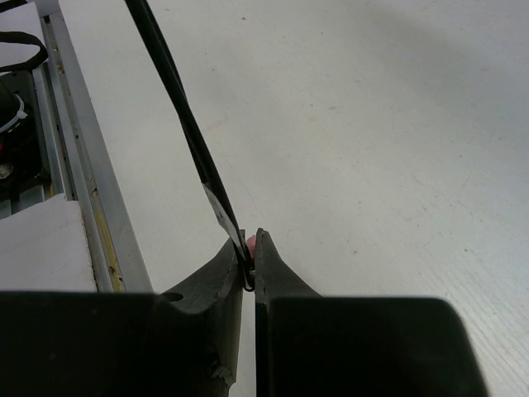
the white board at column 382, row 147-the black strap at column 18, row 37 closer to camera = The white board
